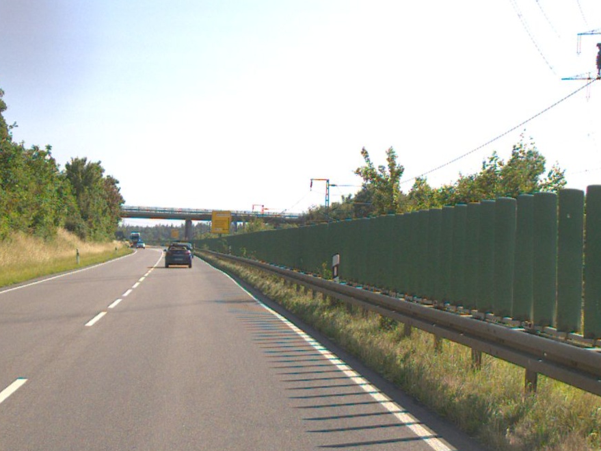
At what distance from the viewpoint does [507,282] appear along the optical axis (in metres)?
11.8

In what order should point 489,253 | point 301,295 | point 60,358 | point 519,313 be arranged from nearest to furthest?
point 519,313
point 489,253
point 60,358
point 301,295

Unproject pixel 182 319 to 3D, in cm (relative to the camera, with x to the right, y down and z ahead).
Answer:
(-234, 178, 2172)

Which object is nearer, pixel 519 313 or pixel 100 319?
pixel 519 313

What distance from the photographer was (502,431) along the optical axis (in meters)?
8.82

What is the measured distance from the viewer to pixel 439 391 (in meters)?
11.0

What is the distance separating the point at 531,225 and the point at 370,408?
2399 mm

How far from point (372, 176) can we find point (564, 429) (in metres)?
23.7

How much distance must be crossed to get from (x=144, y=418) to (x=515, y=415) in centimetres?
316

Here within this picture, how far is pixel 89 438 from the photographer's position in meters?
8.35

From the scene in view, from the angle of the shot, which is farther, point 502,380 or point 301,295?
point 301,295

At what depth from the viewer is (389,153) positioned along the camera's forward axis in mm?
32767

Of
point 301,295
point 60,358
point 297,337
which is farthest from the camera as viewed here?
point 301,295

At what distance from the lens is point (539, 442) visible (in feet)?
27.1

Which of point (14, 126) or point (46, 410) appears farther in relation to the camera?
point (14, 126)

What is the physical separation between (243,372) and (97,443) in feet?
15.5

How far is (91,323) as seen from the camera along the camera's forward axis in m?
20.5

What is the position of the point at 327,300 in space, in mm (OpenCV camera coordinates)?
(637, 1705, 26537)

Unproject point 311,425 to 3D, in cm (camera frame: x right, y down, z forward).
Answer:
(9, 163, 948)

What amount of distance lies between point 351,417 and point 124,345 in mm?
6871

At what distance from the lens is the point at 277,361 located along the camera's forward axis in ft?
47.2

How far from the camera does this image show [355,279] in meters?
21.9

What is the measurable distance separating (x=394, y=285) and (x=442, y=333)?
4.56 meters
